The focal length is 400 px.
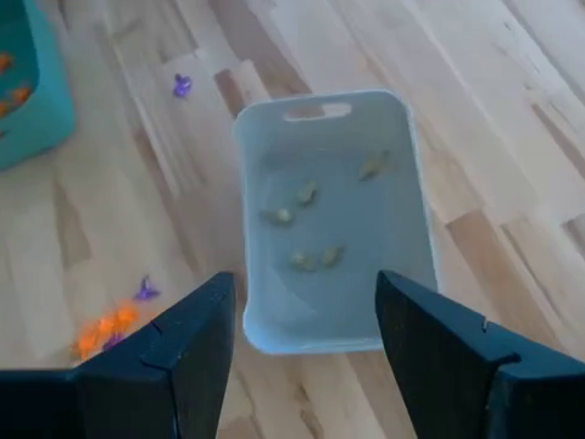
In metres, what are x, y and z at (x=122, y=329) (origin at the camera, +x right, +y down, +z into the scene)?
(-0.157, 0.102, 0.357)

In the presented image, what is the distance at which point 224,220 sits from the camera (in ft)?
1.247

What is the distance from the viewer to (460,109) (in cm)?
39.7

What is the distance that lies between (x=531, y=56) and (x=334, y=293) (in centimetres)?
31.1

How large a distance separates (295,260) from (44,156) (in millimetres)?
291

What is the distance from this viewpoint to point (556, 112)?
390 mm

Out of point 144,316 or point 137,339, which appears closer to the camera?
point 137,339

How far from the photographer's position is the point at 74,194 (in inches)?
15.54

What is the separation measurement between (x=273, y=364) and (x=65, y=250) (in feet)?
0.761

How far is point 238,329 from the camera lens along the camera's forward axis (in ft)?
1.155

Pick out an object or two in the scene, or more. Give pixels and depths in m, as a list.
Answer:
- grey tray (334, 209): 0.375 m

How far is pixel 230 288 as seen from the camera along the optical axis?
9.6cm

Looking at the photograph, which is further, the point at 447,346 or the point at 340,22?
the point at 340,22

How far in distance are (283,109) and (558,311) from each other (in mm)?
289

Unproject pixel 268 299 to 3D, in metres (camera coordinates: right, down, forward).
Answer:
(-0.022, 0.071, 0.354)

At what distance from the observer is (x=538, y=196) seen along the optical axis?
1.215ft

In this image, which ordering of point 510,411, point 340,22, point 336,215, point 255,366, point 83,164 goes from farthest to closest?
point 340,22 > point 83,164 > point 336,215 > point 255,366 > point 510,411

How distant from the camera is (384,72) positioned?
0.412 m
